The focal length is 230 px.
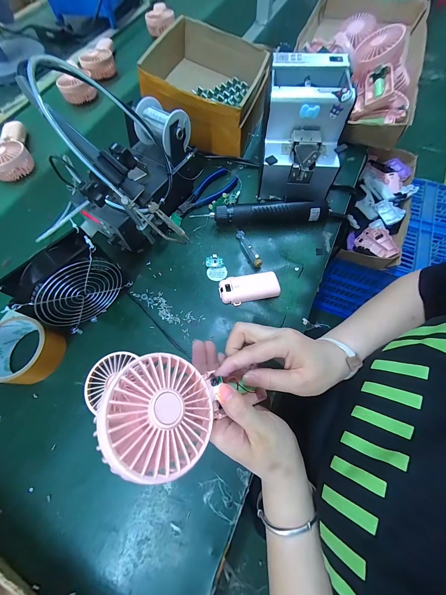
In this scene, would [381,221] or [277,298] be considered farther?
[381,221]

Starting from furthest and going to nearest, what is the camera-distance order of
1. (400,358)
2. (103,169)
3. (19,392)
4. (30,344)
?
(30,344) > (19,392) > (103,169) > (400,358)

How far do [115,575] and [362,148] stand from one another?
2.539 feet

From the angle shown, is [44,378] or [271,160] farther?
[271,160]

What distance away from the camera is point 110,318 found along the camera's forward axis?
376 millimetres

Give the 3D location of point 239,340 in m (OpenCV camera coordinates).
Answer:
(0.018, 0.047, 0.258)

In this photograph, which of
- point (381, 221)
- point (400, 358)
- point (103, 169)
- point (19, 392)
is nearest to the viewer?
point (400, 358)

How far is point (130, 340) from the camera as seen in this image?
35.9cm

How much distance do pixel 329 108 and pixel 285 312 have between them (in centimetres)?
31.0

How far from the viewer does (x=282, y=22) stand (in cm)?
75.4

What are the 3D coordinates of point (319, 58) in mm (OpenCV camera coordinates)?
(153, -381, 373)

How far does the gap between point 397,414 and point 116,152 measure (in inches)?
15.15

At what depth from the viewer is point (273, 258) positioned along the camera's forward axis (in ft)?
1.321

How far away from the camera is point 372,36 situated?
0.474 meters

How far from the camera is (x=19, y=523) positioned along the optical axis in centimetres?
27.7

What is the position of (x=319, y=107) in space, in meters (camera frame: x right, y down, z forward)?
(0.143, -0.280, 0.346)

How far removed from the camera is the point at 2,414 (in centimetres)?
32.5

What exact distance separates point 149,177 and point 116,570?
0.511m

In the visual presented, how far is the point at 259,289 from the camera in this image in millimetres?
363

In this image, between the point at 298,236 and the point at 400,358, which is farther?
the point at 298,236

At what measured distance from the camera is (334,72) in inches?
14.79

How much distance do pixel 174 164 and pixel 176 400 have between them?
0.372 meters

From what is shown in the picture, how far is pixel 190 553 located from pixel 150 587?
5.1 cm
